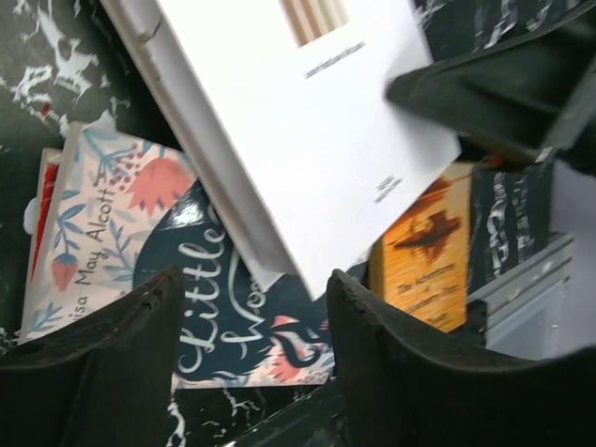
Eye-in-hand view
Would the camera flash's light be weaker by the time it reached the white barcode book at (x=268, y=72) than at the thin orange book at (x=420, y=251)? Answer: No.
Counting sideways only, which of the white barcode book at (x=268, y=72) or the thin orange book at (x=420, y=251) sits farther from the right side of the frame? Answer: The white barcode book.
If pixels are streamed from the bottom row upward, does the thin orange book at (x=420, y=251) arrive before the white barcode book at (x=268, y=72)? Answer: Yes.
Which edge of the image, left or right, should be trimmed inward to remove the thin orange book at (x=420, y=251) while keeping the white barcode book at (x=268, y=72)? Answer: Right.
